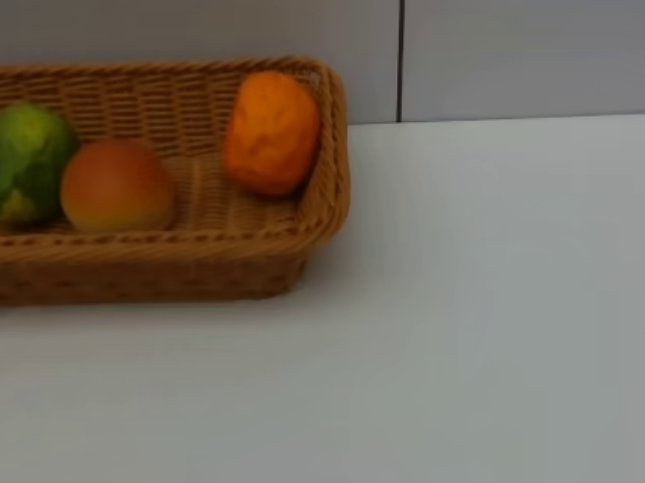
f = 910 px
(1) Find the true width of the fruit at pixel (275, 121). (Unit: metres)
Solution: 0.054 m
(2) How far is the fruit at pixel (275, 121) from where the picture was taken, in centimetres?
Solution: 54.5 cm
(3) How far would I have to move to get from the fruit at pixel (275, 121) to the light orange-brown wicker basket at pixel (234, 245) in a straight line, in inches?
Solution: 4.2 in
